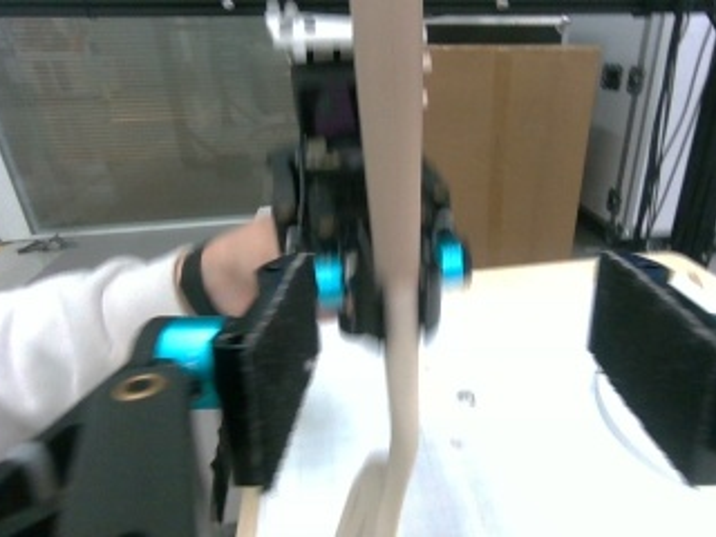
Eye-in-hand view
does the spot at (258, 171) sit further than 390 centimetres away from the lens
no
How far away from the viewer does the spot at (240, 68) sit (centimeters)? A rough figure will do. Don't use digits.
two hundred fifty centimetres
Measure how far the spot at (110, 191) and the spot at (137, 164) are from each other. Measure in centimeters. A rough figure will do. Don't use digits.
twenty-one centimetres
